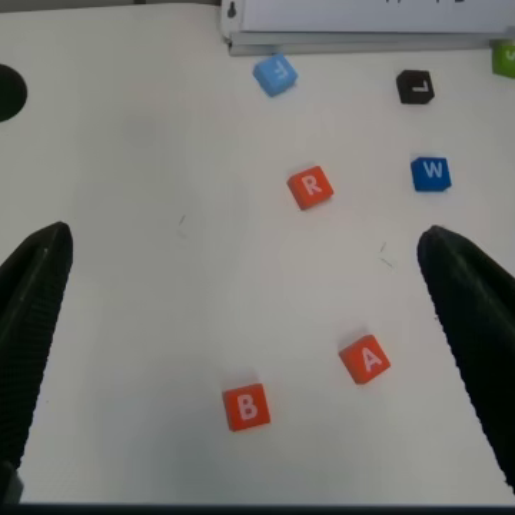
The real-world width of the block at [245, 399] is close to 31 millimetres.
